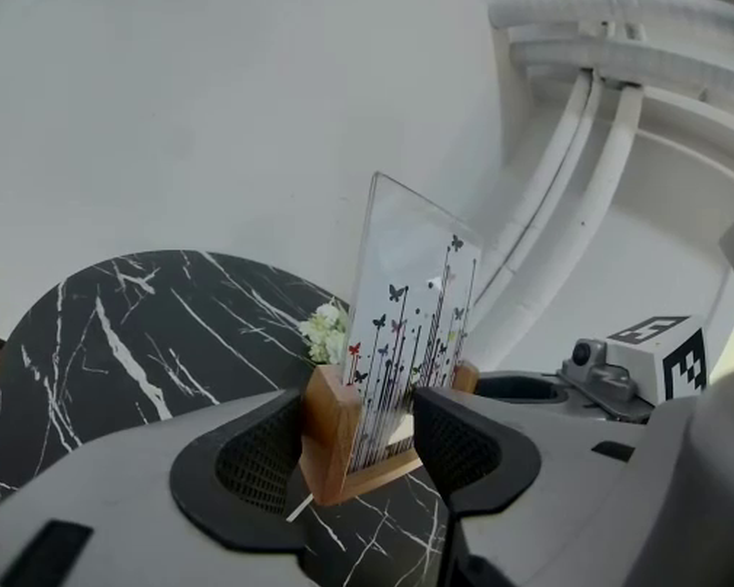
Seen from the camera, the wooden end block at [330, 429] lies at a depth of 71 millimeters.
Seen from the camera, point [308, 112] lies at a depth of 453 millimeters.
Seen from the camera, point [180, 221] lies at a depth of 439 millimeters.
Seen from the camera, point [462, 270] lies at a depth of 106 millimeters.
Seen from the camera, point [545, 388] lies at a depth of 137 millimeters.
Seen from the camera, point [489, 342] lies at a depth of 647 millimeters.
